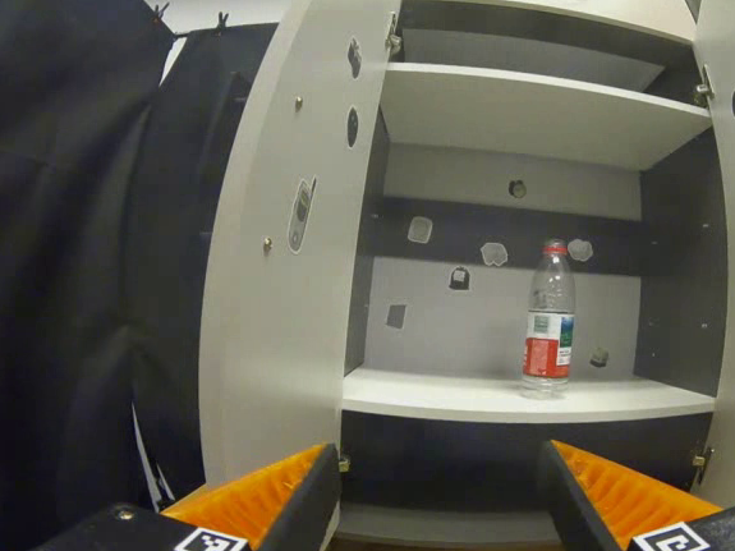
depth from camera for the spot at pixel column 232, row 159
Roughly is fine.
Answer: about 0.19 meters
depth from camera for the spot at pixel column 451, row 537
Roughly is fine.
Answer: about 0.40 meters
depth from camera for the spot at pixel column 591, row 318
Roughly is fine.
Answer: about 0.64 meters
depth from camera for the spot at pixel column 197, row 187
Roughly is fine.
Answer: about 0.96 meters
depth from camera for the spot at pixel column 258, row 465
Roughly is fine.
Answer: about 0.22 meters
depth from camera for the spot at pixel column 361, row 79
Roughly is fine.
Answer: about 0.36 meters
